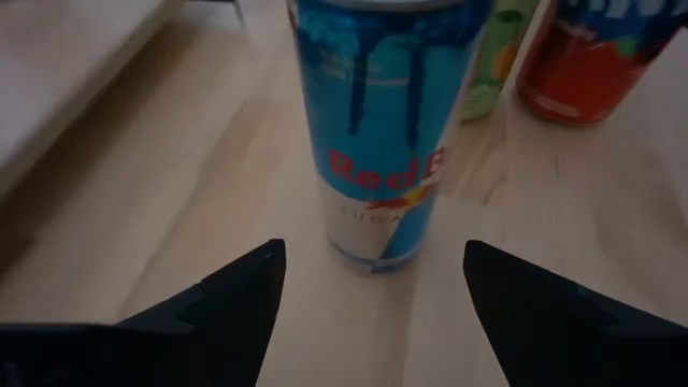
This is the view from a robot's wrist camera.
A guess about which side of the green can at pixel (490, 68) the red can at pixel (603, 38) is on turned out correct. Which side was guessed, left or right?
right
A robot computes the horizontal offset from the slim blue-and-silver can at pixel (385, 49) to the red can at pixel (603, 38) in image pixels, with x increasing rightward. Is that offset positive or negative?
positive
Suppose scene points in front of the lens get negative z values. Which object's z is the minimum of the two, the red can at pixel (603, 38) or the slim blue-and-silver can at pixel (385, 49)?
the red can
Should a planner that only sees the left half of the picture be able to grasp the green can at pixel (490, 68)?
no
